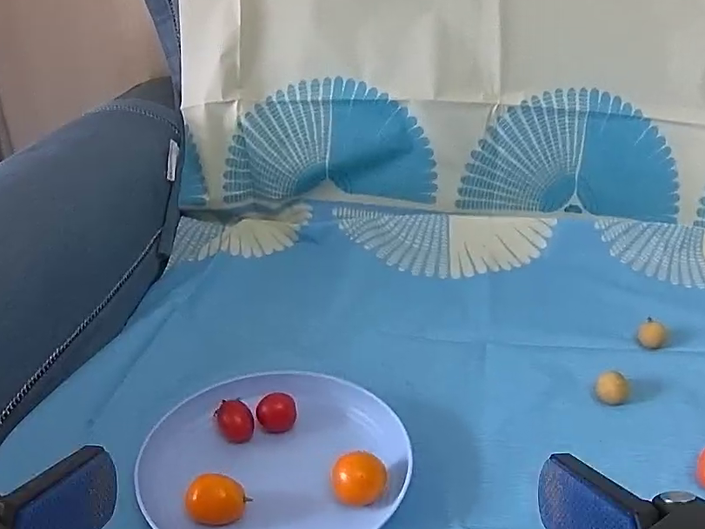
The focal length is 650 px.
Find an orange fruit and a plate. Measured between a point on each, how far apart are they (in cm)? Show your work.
Orange fruit: pixel (357, 474), depth ≈ 41.9 cm
Plate: pixel (294, 525), depth ≈ 42.0 cm
Gap across the image ≈ 5.6 cm
Depth gap = 42.0 - 41.9 = 0.1 cm
Total distance = sqrt(gap across the image^2 + depth gap^2) = sqrt(5.6^2 + 0.1^2) = 5.6 cm
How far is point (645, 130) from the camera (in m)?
0.679
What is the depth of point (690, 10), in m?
0.614
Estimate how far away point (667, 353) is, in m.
0.534
